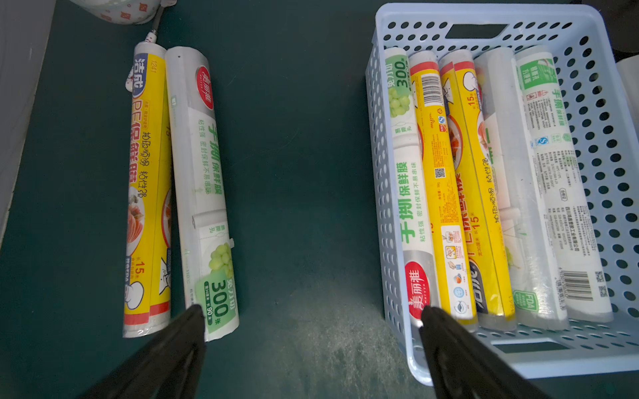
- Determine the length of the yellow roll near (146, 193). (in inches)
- About 12.0 inches
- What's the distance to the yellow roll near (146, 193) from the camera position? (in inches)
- About 9.4 inches
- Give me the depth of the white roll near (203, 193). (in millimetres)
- About 232 millimetres
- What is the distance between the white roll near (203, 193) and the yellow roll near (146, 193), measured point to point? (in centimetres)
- About 6.4 centimetres
